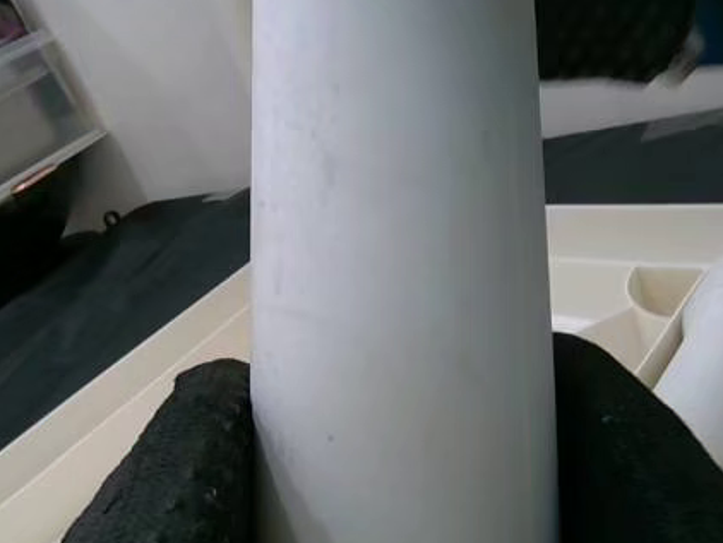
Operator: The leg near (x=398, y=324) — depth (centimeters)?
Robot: 7.3 cm
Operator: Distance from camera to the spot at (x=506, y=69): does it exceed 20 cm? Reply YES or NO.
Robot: NO
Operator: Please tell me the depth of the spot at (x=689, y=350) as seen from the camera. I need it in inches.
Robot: 9.3 in
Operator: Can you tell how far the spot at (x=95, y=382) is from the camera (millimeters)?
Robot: 398 mm
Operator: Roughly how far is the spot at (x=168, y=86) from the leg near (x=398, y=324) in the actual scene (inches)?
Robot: 29.3 in
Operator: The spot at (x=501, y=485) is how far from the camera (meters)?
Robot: 0.071 m
